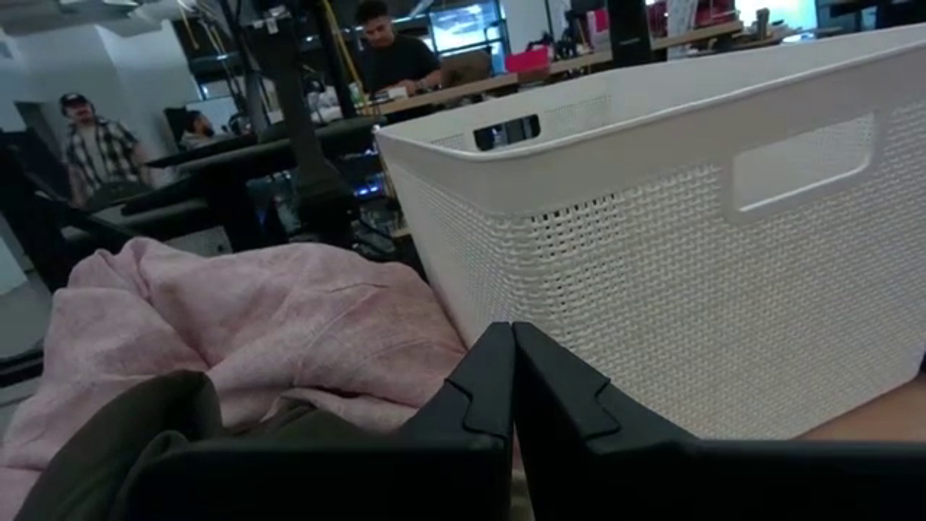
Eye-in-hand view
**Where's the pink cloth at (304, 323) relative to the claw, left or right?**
left

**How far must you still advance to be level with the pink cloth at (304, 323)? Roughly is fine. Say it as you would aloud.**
twenty-two centimetres

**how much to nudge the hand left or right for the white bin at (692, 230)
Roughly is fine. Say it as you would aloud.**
right eight centimetres

